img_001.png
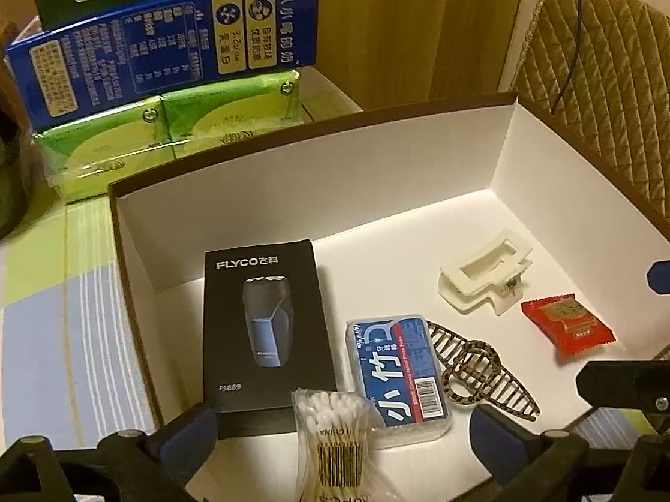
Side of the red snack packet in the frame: right.
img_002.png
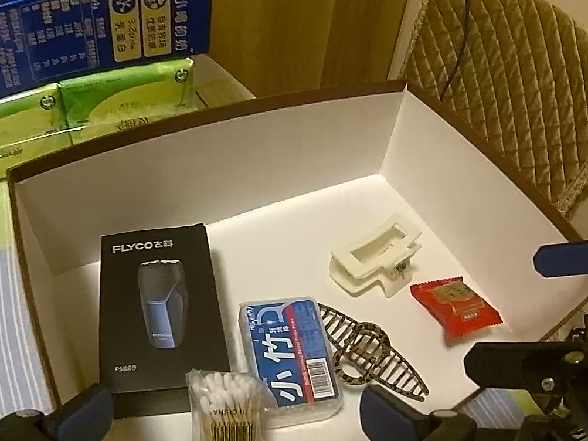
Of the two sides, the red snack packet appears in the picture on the right.
